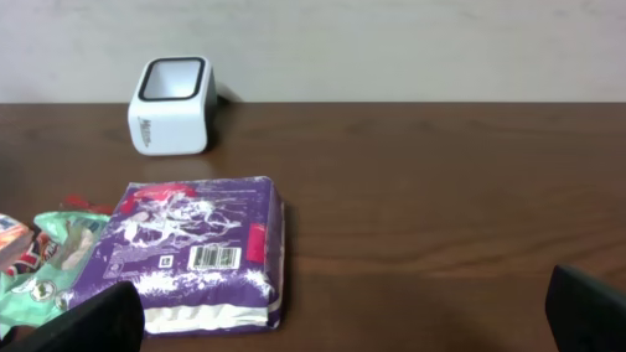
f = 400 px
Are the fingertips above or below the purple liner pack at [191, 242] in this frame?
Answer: below
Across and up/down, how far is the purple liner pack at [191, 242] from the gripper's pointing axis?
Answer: left 9.5 cm, down 8.5 cm
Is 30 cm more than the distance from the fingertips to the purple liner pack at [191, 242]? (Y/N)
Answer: Y
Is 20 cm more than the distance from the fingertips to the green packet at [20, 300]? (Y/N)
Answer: N
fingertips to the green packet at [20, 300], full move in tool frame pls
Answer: left 19.7 cm, down 11.0 cm, forward 11.8 cm
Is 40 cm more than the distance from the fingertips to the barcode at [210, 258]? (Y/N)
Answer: Y
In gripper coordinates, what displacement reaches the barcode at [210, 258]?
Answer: left 8.0 cm, down 8.9 cm, forward 13.4 cm
